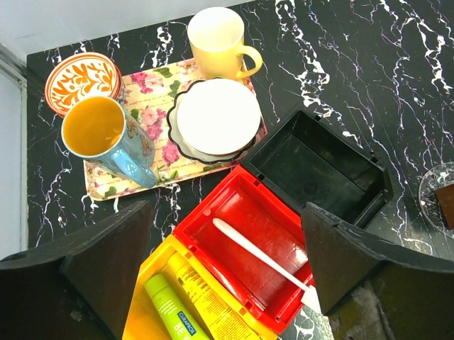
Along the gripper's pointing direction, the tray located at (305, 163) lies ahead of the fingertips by 208 mm.
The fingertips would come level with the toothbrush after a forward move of 17 mm.
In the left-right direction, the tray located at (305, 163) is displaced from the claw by 120 mm to the right.
